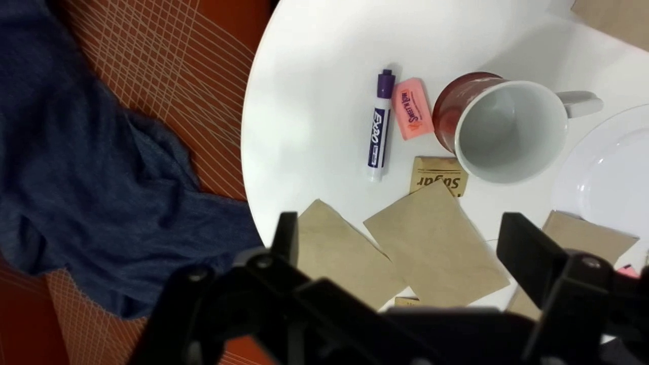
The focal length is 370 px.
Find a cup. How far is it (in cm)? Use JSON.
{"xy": [501, 117], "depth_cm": 40.3}
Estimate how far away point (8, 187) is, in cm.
64.2
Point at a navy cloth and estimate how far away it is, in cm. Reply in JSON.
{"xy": [109, 216], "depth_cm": 69.9}
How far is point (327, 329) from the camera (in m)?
0.082
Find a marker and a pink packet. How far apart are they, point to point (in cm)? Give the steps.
Marker: pixel (386, 77), depth ≈ 38.3 cm
Pink packet: pixel (411, 109), depth ≈ 40.3 cm
Offset in the image plane ≈ 4.2 cm
Depth offset = 40.3 − 38.3 = 2.0 cm
Total distance = √(offset in the image plane² + depth offset²) = √(4.2² + 2.0²) = 4.7 cm
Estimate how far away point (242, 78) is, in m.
0.658
